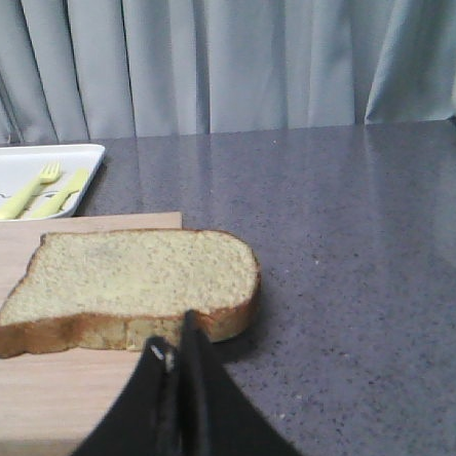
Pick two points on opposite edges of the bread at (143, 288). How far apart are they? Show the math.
True size ≈ 14.0 cm
Opposite edges: (8, 296), (259, 282)
Size in the image = √((259 − 8)² + (296 − 282)²) = 251 px
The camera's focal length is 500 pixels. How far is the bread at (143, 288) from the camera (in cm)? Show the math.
Distance from the camera = focal length × true size / size in the image = 500 × 14.0 / 251 = 27.9 cm
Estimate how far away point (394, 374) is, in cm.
25.4
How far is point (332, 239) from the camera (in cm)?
40.0
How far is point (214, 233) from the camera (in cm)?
33.9
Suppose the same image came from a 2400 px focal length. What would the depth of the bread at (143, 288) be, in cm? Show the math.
Distance from the camera = focal length × true size / size in the image = 2400 × 14.0 / 251 = 133.9 cm
